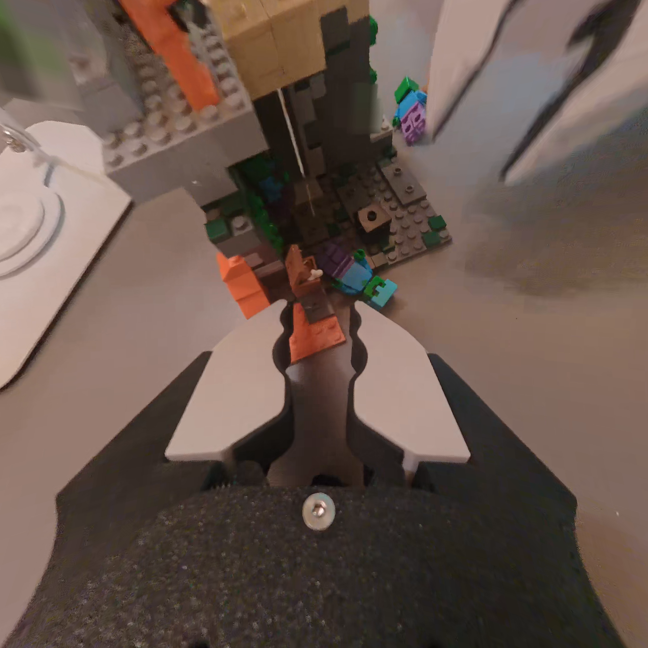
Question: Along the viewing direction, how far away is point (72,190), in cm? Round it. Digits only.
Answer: 22

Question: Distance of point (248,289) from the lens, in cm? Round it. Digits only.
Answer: 15

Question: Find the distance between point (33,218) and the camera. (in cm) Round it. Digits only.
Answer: 21

